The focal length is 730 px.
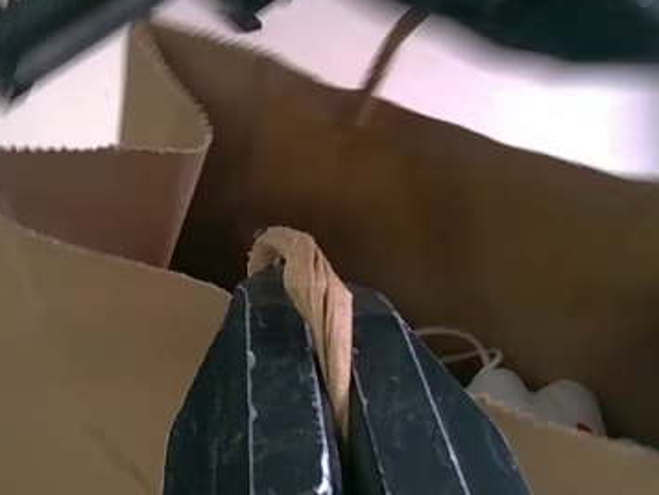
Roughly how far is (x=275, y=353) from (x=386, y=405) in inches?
0.45

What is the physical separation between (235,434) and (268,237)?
3.4 cm

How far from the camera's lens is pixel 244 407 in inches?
2.53

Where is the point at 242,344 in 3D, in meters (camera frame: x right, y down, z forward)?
(-0.009, 0.009, 0.071)

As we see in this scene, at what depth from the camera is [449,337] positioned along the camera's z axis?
0.221 metres

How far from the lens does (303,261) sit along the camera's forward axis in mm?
83

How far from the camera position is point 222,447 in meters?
0.062

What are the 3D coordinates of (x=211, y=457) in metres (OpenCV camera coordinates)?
(-0.010, 0.018, 0.061)

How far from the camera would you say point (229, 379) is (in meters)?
0.068

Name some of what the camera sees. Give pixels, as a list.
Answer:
- white plush toy (530, 399)

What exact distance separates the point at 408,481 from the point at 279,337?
19mm

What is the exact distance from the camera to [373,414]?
6.6cm

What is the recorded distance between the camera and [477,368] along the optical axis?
22.9 cm

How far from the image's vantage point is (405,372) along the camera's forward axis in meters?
0.071
